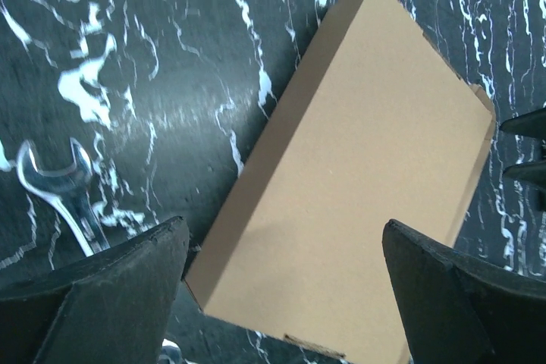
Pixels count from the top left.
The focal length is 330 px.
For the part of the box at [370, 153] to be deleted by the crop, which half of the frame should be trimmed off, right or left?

right

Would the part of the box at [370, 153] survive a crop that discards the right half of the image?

no

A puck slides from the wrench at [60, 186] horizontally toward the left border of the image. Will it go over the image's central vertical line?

no

